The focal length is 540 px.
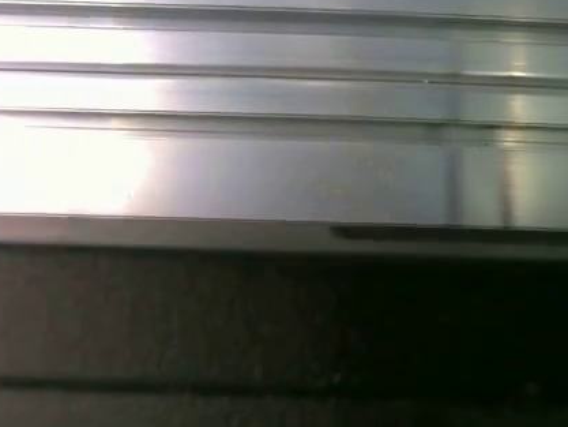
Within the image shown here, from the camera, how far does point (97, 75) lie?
0.21 meters

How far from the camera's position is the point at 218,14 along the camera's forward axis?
0.682 feet

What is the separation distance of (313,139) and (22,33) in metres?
0.12

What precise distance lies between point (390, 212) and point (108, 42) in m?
0.13

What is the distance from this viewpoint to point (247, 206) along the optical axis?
8.57 inches

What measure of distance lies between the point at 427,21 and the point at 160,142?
11.4 centimetres

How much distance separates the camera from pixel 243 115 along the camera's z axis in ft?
0.70

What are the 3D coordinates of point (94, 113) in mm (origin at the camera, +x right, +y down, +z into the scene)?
(-73, -39, 217)

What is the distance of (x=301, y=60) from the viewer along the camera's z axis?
209 mm

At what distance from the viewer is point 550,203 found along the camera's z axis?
0.689 ft

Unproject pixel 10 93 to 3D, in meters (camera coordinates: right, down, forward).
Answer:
(-0.105, -0.046, 0.218)

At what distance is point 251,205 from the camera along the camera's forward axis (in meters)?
0.22

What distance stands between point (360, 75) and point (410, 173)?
43 mm

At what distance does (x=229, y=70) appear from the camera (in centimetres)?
21.1

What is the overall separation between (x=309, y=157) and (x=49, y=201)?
0.10 m

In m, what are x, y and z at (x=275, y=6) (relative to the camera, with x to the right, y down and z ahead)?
(-0.003, -0.078, 0.206)

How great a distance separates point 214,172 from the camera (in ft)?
0.72
